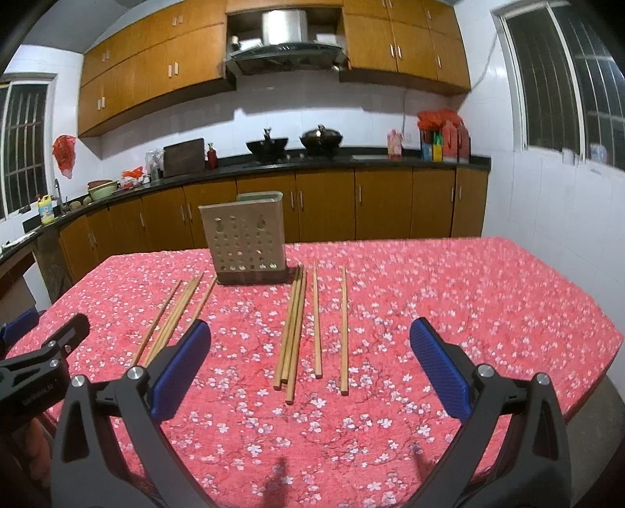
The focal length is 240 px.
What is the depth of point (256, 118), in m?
1.755
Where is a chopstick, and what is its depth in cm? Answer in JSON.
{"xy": [166, 304], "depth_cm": 34.3}
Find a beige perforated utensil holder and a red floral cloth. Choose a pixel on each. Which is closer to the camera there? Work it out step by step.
Beige perforated utensil holder: pixel (244, 231), depth ≈ 36.8 cm
Red floral cloth: pixel (365, 448), depth ≈ 14.9 cm
Depths: 14.9 < 36.8
Closer to the camera: red floral cloth
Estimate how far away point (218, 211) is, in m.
0.349
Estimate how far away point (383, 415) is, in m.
0.177
